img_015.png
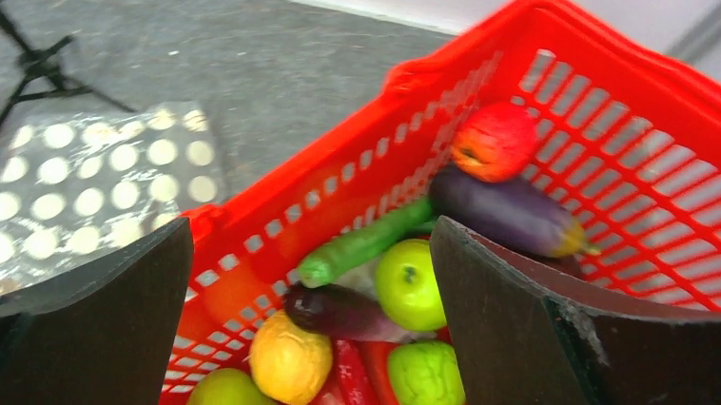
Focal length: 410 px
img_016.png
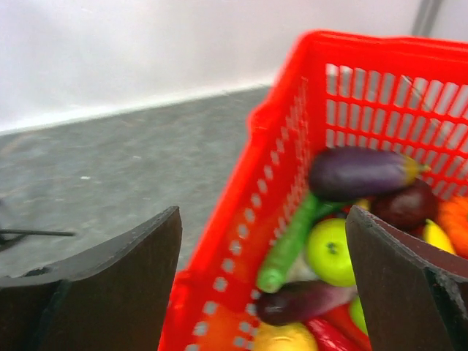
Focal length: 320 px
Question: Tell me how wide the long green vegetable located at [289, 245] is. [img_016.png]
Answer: About 2.9 cm.

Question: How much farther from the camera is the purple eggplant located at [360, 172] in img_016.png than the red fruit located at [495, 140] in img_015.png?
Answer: 6.1 cm.

